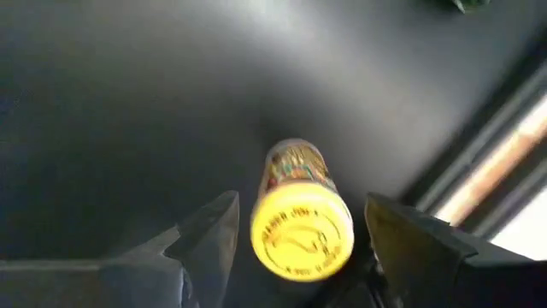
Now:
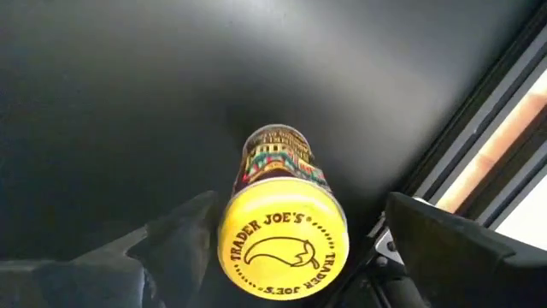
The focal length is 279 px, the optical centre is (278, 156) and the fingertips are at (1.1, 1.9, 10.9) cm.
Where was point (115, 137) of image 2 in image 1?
[160, 138]
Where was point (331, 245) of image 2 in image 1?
[339, 239]
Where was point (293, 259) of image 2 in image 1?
[310, 246]
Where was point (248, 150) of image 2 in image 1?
[274, 158]
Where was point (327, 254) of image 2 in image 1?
[336, 245]
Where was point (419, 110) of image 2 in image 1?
[420, 135]
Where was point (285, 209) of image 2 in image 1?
[305, 206]
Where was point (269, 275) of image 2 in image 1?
[290, 258]
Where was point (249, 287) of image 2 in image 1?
[273, 267]
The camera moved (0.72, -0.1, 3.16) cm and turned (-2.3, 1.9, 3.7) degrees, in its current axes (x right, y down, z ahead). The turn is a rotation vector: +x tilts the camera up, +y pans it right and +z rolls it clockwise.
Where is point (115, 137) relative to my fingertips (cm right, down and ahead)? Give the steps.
Same point in image 1: (160, 138)
Lens distortion: small
Corrected for the turn = (160, 138) rotated by (2.3, -1.9, -3.7) degrees = (147, 134)
Disparity in x = 147 - 115 = 32 px
Pixels from centre = 147 - 278 = -131 px
Depth = (focal length × move right - pixels from centre × move ahead) / disparity = (279 × 0.72 - (-131) × 3.16) / 32 = (200.88 - (-413.96)) / 32 = 614.84 / 32 = 19.2 cm
Right of the camera = (x - centre x) × depth / focal length = (115 - 278) × 19.2 / 279 = -11.2 cm
Down from the camera = (y - centre y) × depth / focal length = (137 - 156) × 19.2 / 279 = -1.3 cm
Offset = (right, down, depth) - fingertips = (-11.2, -1.3, 19.2) - (1.1, 1.9, 10.9) = (-12.3, -3.2, 8.3) cm
Between the fingers? no
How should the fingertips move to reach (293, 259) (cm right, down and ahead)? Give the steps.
Same point in image 1: (310, 246)
Lens distortion: small
Corrected for the turn = (310, 246) rotated by (2.3, -1.9, -3.7) degrees = (306, 232)
Disparity in y = 232 - 259 = -27 px
Pixels from centre = 232 - 156 = 76 px
Depth = (focal length × move down - pixels from centre × move ahead) / disparity = (279 × (-0.1) - 76 × 3.16) / (-27) = (-27.9 - 240.16) / (-27) = -268.06 / (-27) = 9.9 cm
Right of the camera = (x - centre x) × depth / focal length = (293 - 278) × 9.9 / 279 = 0.5 cm
Down from the camera = (y - centre y) × depth / focal length = (259 - 156) × 9.9 / 279 = 3.7 cm
Offset = (right, down, depth) - fingertips = (0.5, 3.7, 9.9) - (1.1, 1.9, 10.9) = (-0.6, 1.8, -1.0) cm
Between the fingers? maybe
